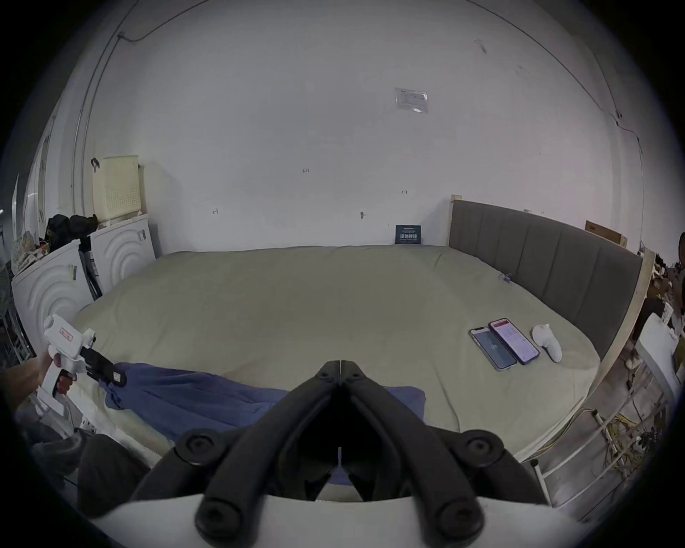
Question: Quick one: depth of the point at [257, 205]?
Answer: Roughly 1167mm from the viewpoint.

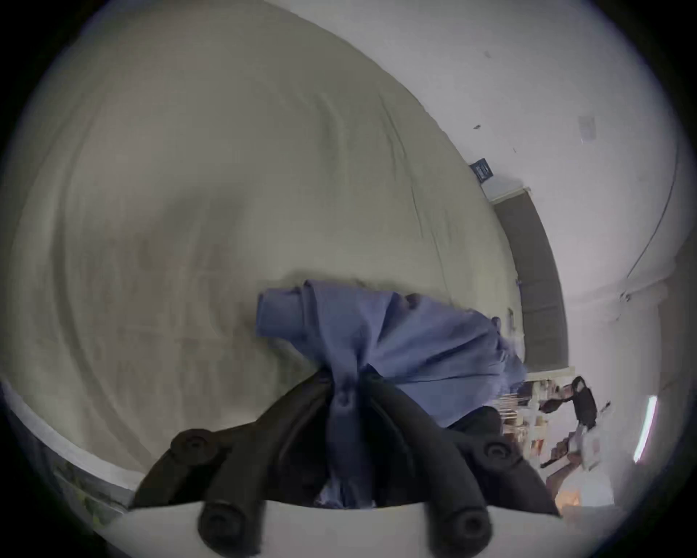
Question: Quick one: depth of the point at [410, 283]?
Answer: Roughly 211mm from the viewpoint.

